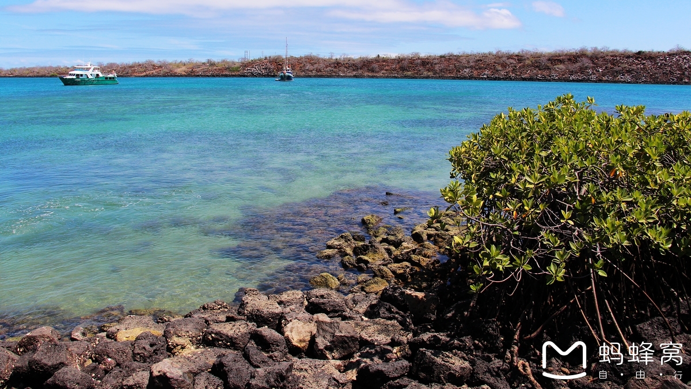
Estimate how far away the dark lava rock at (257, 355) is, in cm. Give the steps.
Edge pixels: (249, 342), (273, 364)
Physical span: about 36.3 cm
Apparent span = sqrt((273 - 249)^2 + (364 - 342)^2) = 33 px
Focal length: about 510 px
Depth = focal length * physical span / apparent span = 510 * 36.3 / 33 = 561.0 cm
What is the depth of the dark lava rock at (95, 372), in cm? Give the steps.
Edge pixels: (83, 367), (101, 380)
Physical span: about 23.8 cm
Apparent span = sqrt((101 - 83)^2 + (380 - 367)^2) = 22 px
Depth = focal length * physical span / apparent span = 510 * 23.8 / 22 = 551.7 cm
